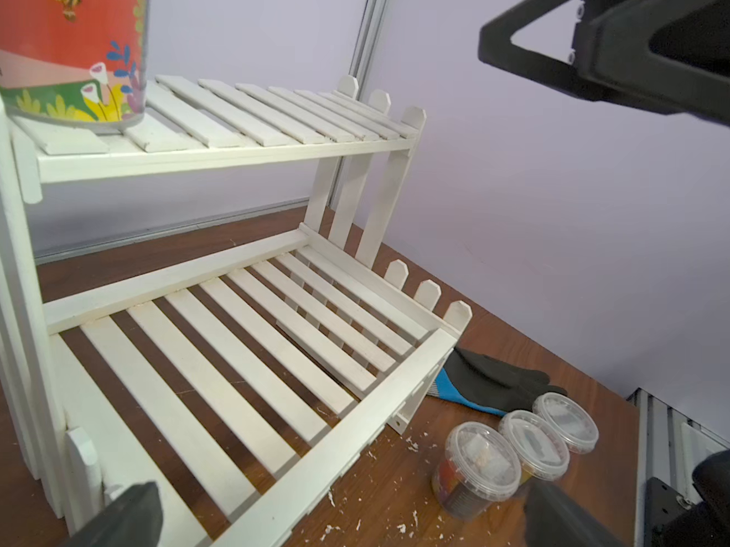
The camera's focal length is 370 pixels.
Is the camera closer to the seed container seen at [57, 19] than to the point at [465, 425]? yes
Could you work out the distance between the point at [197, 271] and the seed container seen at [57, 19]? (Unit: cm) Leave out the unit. 21.8
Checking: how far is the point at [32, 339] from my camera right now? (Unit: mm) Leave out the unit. 140
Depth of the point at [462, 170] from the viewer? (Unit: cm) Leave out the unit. 72.7
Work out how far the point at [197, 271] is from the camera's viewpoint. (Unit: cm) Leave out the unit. 30.9
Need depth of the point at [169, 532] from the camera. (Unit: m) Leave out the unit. 0.164
